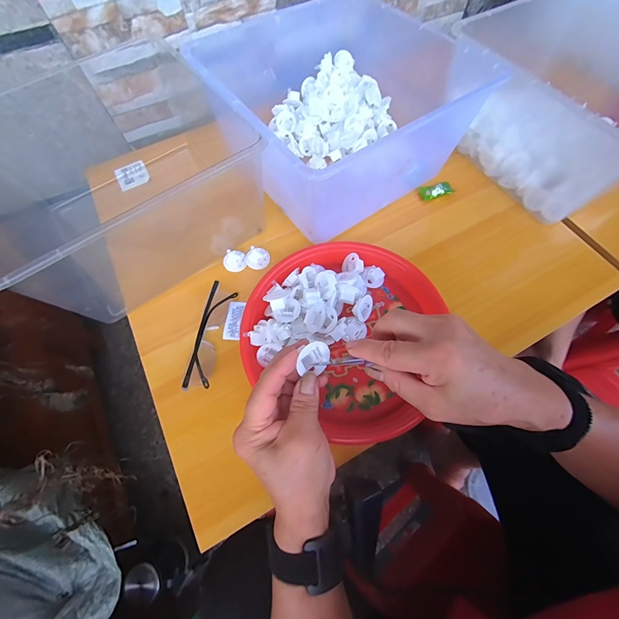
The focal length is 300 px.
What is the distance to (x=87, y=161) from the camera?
55.0 cm

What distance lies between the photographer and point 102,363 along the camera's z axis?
0.814 meters

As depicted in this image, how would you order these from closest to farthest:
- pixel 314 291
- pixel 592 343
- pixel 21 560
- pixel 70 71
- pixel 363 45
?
1. pixel 314 291
2. pixel 21 560
3. pixel 70 71
4. pixel 363 45
5. pixel 592 343

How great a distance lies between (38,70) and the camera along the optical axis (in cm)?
43.1

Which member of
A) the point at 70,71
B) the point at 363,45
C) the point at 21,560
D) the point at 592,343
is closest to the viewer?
the point at 21,560

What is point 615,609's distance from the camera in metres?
0.214

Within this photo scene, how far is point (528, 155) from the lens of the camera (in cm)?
43.3

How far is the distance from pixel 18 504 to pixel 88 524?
0.125 meters

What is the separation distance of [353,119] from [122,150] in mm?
439

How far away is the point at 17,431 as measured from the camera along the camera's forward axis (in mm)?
509

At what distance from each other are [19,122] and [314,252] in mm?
518

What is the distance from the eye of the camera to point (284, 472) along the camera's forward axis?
209 mm

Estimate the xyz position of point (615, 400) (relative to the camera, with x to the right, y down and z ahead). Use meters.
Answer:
(0.727, 0.217, 0.704)

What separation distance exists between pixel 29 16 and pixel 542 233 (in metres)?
0.767

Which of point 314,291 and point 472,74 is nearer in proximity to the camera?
point 314,291

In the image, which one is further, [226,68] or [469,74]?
[226,68]

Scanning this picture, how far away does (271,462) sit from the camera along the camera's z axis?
0.695 feet

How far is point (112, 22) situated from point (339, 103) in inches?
13.50

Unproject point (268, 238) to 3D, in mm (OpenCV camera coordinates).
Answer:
(-61, -106, 438)

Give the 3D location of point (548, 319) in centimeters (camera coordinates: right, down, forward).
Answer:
(40.6, 1.7, 50.4)

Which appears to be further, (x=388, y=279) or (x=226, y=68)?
(x=226, y=68)

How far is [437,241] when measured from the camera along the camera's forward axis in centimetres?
57.2

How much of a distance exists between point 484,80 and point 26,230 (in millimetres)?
800
